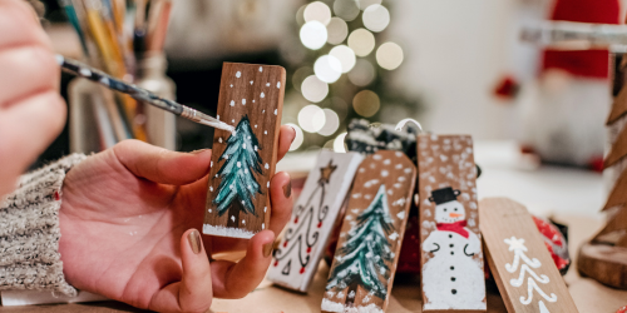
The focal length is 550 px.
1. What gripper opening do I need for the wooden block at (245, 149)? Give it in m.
0.030
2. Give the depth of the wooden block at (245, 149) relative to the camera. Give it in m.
0.258
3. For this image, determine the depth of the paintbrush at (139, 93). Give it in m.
0.212
